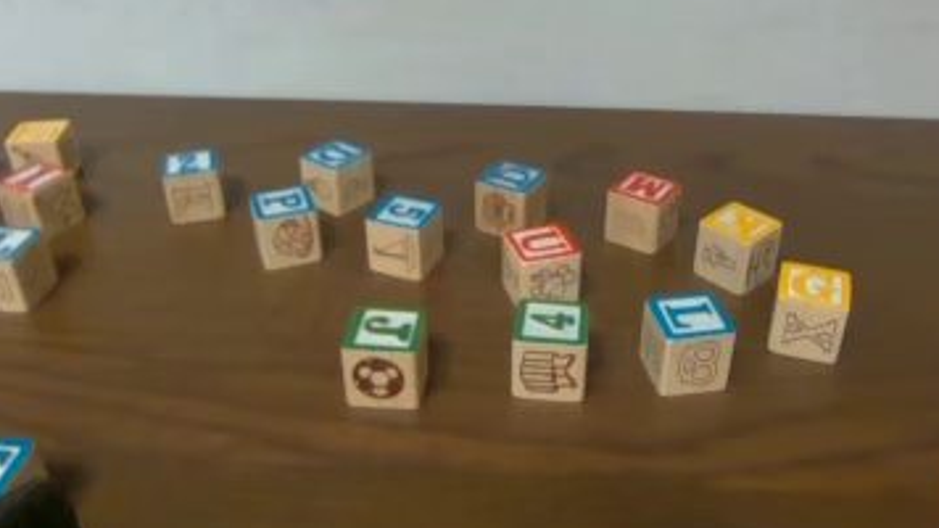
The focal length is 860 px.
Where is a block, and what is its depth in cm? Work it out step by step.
Position in the image: (689, 333)
Opposite edges: (688, 294), (688, 392)
Size in the image = 392 - 294 = 98 px
Actual size ≈ 4.1 cm
Distance = focal length · actual size / size in the image = 860 · 4.1 / 98 = 36.0 cm
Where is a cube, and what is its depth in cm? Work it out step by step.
Position in the image: (407, 223)
Opposite edges: (403, 196), (403, 275)
Size in the image = 275 - 196 = 79 px
Actual size ≈ 4.0 cm
Distance = focal length · actual size / size in the image = 860 · 4.0 / 79 = 43.5 cm
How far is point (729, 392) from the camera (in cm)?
36.4
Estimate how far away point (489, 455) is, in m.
0.332
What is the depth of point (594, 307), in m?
0.416
